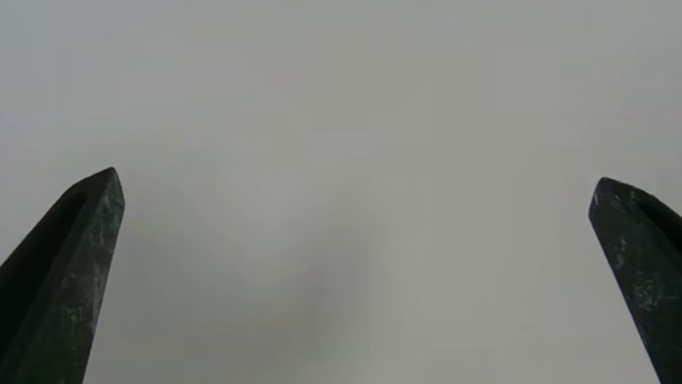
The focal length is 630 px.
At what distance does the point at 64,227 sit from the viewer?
0.10 m

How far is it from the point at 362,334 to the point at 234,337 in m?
0.07

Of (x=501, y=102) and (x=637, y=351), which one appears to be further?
(x=501, y=102)

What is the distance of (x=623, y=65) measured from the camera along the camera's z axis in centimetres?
28.5

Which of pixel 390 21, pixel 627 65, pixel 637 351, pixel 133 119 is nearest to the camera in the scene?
pixel 637 351

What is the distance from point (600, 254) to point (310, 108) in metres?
0.15

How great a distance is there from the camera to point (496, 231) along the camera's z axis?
285mm

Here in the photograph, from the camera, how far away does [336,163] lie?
0.31m

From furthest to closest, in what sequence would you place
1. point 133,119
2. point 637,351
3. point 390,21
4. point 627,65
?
1. point 133,119
2. point 390,21
3. point 627,65
4. point 637,351

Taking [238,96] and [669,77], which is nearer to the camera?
[669,77]

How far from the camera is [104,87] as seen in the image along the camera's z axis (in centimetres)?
35.4

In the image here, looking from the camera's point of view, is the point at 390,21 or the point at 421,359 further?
the point at 390,21

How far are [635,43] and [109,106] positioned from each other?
0.881ft

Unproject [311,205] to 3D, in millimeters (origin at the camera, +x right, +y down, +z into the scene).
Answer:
(-15, 7, 310)

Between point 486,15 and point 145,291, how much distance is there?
219 mm

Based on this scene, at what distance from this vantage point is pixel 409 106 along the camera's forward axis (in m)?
0.31

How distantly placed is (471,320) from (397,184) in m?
0.07

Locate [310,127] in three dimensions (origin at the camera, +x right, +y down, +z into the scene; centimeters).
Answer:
(-1.6, -3.2, 31.7)

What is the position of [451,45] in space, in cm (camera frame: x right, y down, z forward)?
(5.2, -7.0, 30.7)

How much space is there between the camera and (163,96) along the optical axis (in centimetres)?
34.3

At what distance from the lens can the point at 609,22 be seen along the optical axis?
11.40 inches

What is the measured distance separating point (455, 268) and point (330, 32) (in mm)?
134

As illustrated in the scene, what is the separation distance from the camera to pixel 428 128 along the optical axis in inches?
11.88
